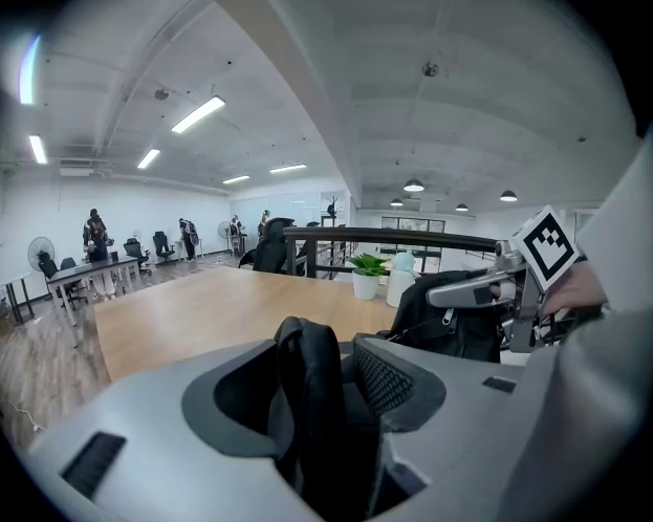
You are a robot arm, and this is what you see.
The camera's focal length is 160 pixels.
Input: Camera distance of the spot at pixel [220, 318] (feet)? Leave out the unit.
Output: 1.4
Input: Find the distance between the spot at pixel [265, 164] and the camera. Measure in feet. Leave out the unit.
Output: 17.1
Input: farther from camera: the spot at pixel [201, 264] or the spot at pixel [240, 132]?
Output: spot at pixel [201, 264]
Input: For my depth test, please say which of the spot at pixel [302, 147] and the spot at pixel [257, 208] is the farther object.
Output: spot at pixel [257, 208]
